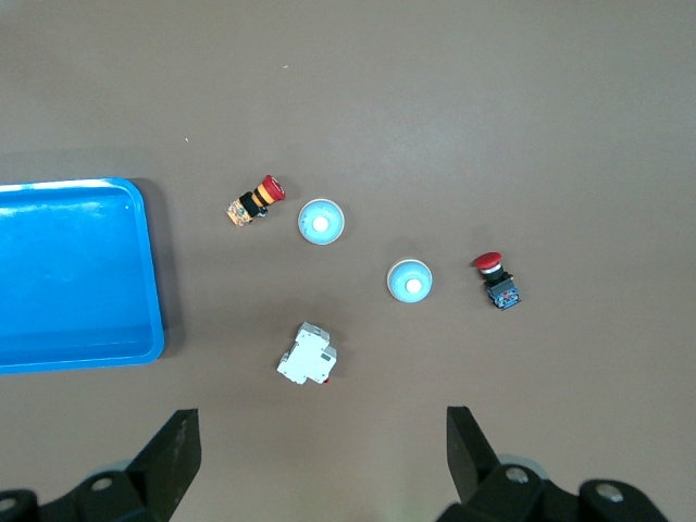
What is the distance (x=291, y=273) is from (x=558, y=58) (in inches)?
18.54

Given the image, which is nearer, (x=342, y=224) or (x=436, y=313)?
(x=342, y=224)

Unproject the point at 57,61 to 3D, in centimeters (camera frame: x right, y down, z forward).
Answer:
(-39.1, -26.8, 55.6)

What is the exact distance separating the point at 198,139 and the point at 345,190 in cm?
21.4

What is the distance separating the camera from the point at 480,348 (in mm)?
636

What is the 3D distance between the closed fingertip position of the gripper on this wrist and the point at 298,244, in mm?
454

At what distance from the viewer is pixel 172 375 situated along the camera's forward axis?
25.06 inches

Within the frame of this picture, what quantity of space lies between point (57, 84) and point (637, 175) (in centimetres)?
81.2

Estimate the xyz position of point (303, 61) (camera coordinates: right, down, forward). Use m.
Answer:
(-0.062, -0.269, 0.560)

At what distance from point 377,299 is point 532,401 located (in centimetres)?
29.4

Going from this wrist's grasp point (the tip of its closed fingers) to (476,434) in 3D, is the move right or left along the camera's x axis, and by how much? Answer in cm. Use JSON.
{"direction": "right", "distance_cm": 4.9}

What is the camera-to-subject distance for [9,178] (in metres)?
0.581

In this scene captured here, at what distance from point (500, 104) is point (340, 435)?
0.542 m

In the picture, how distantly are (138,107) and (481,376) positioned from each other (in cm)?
62.8

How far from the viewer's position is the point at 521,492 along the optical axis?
9.8 centimetres

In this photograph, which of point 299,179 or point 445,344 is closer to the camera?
point 299,179

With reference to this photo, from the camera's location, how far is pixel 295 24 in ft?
1.810

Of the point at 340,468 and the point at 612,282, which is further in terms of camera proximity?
the point at 340,468

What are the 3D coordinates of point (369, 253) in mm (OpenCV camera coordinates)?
(27, -13, 609)

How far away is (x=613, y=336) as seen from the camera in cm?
63.6

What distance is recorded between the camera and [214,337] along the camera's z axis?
627mm

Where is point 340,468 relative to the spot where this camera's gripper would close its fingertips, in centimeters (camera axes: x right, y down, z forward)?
(-0.4, 26.8, 50.5)

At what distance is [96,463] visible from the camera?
26.00 inches

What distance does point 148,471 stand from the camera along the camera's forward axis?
0.113 m

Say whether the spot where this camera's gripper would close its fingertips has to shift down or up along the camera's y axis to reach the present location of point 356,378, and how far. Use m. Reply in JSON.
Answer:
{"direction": "down", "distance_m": 0.118}
